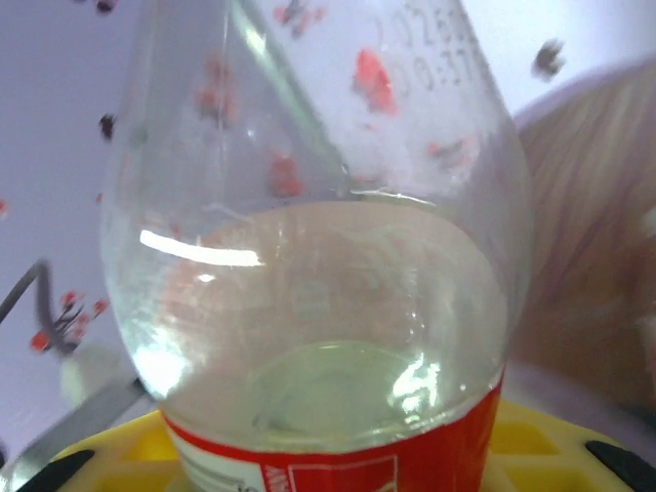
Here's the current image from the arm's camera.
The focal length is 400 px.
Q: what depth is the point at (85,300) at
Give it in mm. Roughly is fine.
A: 636 mm.
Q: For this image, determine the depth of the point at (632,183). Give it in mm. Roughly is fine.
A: 273 mm.
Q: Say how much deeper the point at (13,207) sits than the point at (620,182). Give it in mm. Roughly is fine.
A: 285 mm.
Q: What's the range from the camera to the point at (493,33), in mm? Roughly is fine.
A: 478 mm.
